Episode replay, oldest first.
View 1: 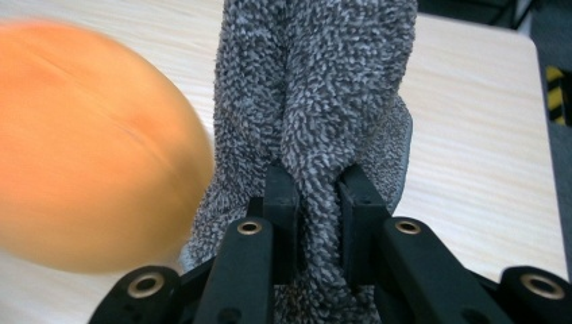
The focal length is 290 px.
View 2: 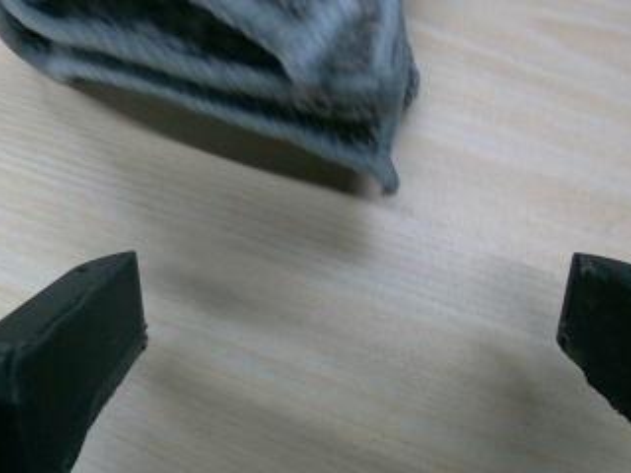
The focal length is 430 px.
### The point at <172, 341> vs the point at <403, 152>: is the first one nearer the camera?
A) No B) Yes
B

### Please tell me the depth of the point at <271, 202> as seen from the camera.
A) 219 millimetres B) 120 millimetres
B

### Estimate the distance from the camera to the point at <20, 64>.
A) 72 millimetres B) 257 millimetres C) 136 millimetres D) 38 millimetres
C

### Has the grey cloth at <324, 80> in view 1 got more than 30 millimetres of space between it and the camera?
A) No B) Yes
B

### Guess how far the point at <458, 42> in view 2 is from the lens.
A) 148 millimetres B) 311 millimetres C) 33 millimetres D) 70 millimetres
A

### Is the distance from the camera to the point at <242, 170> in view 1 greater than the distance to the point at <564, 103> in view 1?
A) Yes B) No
B

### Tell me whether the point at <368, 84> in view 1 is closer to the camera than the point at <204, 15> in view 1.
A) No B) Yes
B

